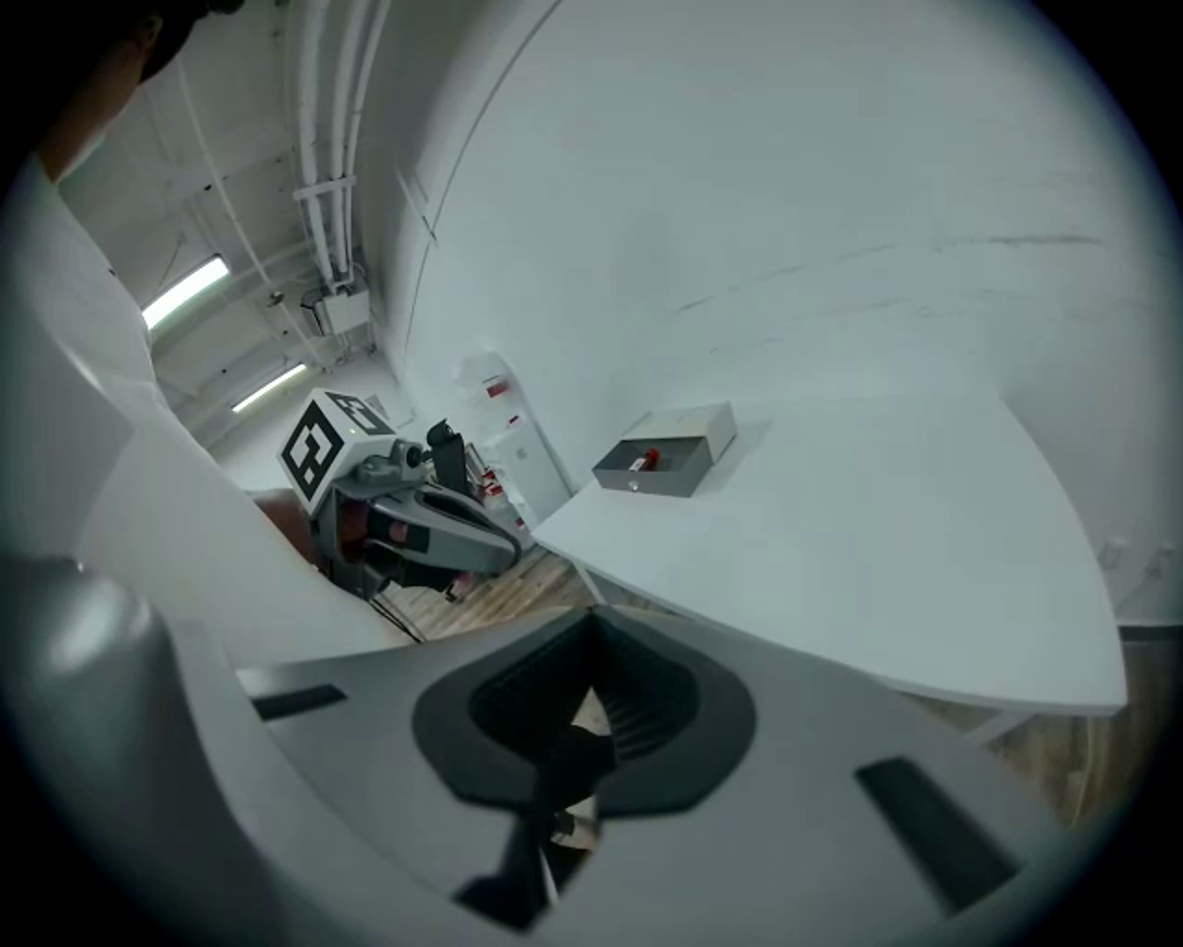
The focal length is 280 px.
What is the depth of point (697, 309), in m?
0.596
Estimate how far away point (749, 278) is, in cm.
47.5
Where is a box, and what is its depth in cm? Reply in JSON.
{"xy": [692, 439], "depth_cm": 50.4}
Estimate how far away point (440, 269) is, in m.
1.202
